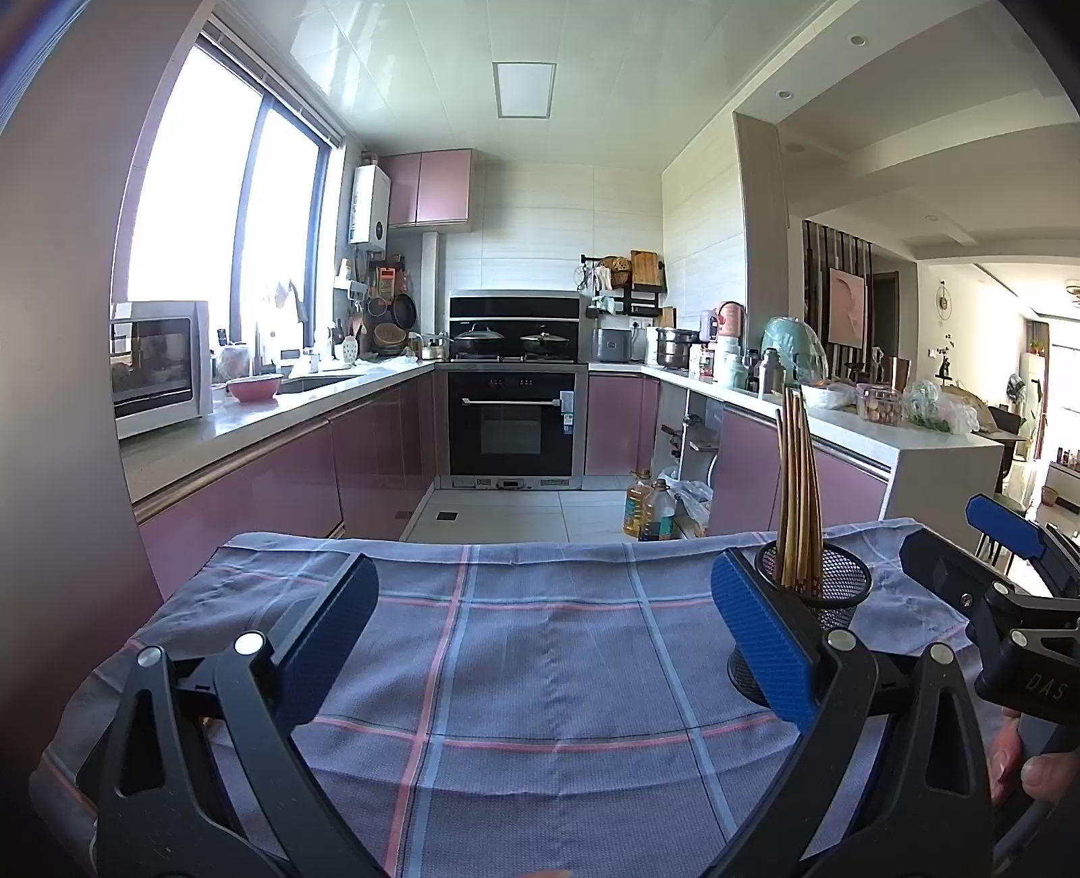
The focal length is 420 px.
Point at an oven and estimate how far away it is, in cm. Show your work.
Position in the image: (515, 419)
Edges: (448, 424), (584, 428)
Span in the image = √((584 - 448)² + (428 - 424)²) = 136 px
True span ≈ 81.4 cm
Distance = focal length · true span / span in the image = 420 · 81.4 / 136 = 251.4 cm
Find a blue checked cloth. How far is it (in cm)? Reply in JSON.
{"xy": [530, 705], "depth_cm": 23.2}
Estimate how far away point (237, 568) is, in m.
0.326
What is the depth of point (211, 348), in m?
1.096
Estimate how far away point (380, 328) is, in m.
2.583
